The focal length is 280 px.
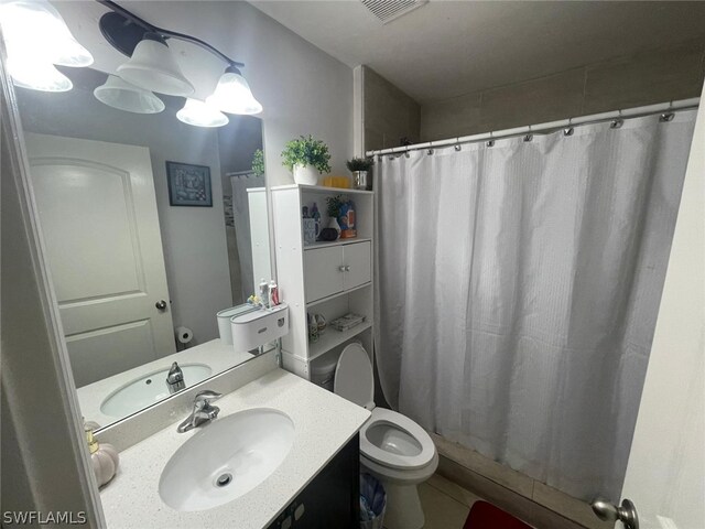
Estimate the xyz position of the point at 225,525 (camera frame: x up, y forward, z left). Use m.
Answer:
(-0.63, 0.68, 0.31)

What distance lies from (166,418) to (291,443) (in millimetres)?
449

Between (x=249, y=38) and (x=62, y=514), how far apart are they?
1.48 m

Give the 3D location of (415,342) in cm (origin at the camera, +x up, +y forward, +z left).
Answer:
(-48, 174, -39)

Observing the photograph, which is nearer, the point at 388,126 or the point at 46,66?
the point at 46,66

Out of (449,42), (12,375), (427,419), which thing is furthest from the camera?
(427,419)

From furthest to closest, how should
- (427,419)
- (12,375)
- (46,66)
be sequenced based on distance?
(427,419) > (46,66) > (12,375)

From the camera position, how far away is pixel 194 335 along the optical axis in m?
1.09

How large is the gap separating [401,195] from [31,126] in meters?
1.45

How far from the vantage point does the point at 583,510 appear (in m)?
1.37

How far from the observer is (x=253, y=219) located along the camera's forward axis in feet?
4.08

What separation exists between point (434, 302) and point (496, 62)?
4.65 ft

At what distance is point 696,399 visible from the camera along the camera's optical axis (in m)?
0.40

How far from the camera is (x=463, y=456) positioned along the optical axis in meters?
1.66

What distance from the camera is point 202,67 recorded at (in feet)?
3.43

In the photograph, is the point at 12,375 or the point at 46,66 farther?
the point at 46,66

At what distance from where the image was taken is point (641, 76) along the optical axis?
1481 mm

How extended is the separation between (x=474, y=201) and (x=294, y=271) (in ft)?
3.16

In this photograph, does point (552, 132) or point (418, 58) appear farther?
point (418, 58)

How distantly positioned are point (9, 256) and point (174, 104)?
0.97 meters

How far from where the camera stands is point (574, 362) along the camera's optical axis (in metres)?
1.30

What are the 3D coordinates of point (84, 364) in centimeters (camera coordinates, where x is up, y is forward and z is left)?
(-30, 83, 79)

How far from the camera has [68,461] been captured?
0.98ft
